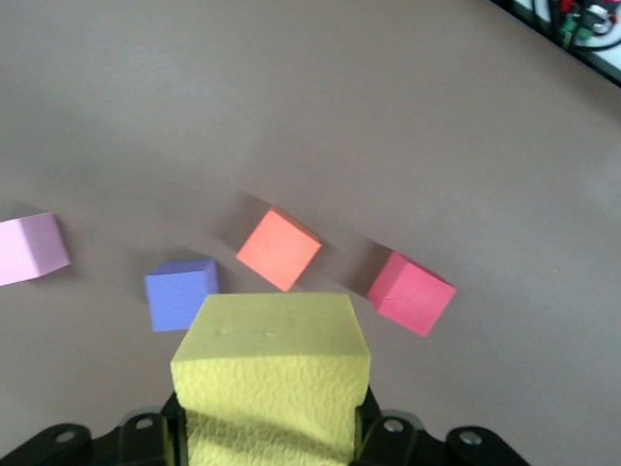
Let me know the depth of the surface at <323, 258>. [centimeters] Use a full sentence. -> The surface at <323, 258> lies at roughly 47.7 centimetres from the camera.
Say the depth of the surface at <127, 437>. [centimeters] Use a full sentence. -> The surface at <127, 437> appears at a camera distance of 10.6 centimetres.
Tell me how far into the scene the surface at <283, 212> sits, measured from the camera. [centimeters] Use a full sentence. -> The surface at <283, 212> appears at a camera distance of 46.5 centimetres.
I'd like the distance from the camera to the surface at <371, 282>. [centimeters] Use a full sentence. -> Looking through the camera, the surface at <371, 282> is about 48.3 centimetres away.
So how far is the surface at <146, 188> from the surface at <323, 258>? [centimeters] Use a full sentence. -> The real-world distance between the surface at <146, 188> and the surface at <323, 258> is approximately 21.5 centimetres.
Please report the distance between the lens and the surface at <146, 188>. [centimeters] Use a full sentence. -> The estimated depth of the surface at <146, 188> from the camera is 45.8 centimetres.
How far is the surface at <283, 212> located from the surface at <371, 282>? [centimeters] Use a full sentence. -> The distance from the surface at <283, 212> to the surface at <371, 282> is 13.2 centimetres.
